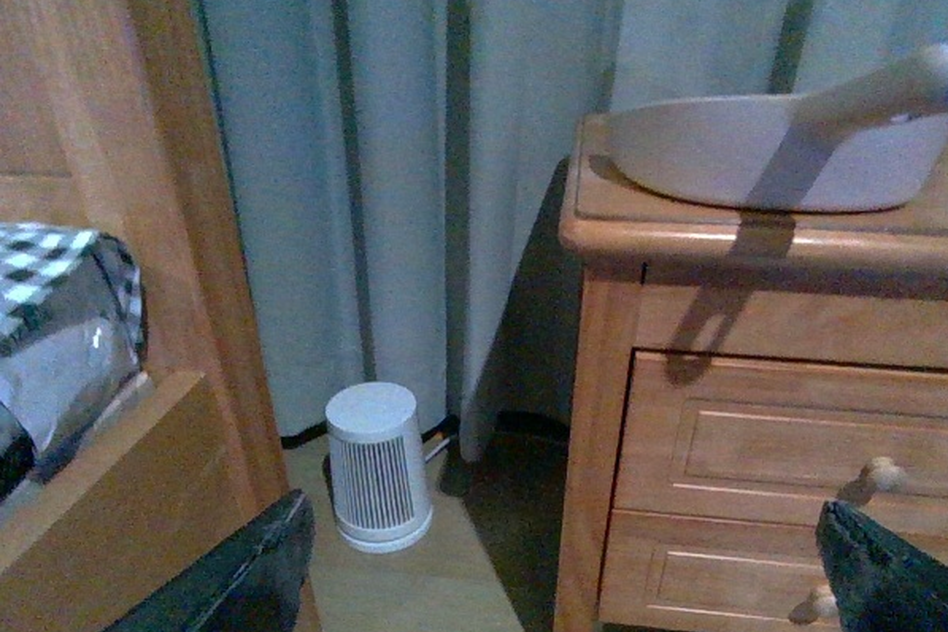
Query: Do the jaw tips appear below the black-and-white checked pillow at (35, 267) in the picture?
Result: yes
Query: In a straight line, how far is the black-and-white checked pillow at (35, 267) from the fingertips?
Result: 359 mm
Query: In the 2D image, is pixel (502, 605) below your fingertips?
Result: yes
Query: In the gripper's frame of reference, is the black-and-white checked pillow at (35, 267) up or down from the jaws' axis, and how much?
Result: 44 mm down
